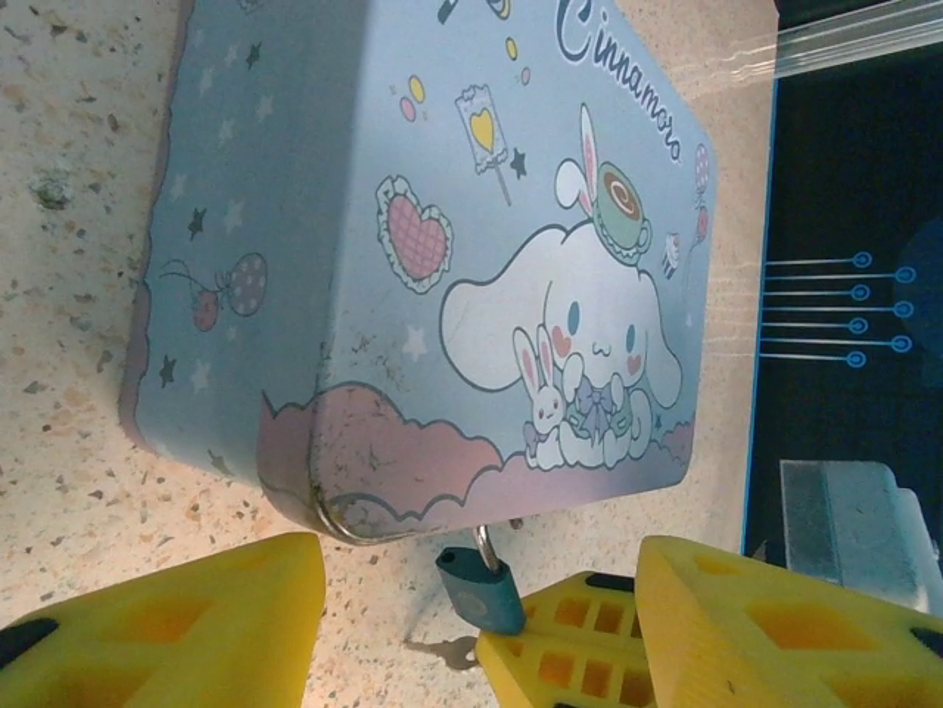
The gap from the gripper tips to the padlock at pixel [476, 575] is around 8.3 centimetres.
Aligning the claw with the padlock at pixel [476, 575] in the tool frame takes 0.1 centimetres left and 6.3 centimetres down.
